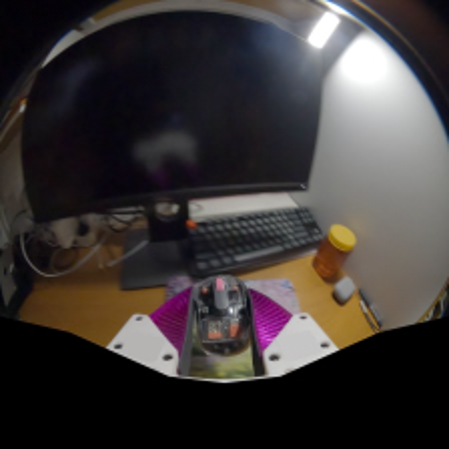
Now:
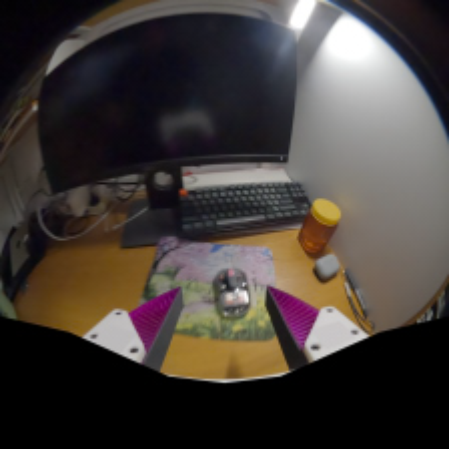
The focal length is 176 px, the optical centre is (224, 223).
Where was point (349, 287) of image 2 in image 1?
[364, 304]
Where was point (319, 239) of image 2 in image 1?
[335, 264]
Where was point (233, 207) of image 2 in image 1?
[249, 239]
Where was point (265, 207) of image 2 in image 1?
[281, 236]
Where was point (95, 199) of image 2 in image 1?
[84, 227]
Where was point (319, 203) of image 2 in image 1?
[336, 229]
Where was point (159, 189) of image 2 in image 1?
[162, 219]
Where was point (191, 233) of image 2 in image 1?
[206, 271]
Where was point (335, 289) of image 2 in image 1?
[353, 309]
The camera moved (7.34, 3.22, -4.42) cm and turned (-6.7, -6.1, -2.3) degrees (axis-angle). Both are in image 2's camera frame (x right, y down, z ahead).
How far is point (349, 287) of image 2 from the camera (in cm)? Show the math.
In image 1: (364, 304)
Lens distortion: too large to triangulate
Depth by eye: about 31.8 cm
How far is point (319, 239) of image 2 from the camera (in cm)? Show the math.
In image 1: (335, 264)
Lens distortion: too large to triangulate
Depth by eye: about 36.6 cm
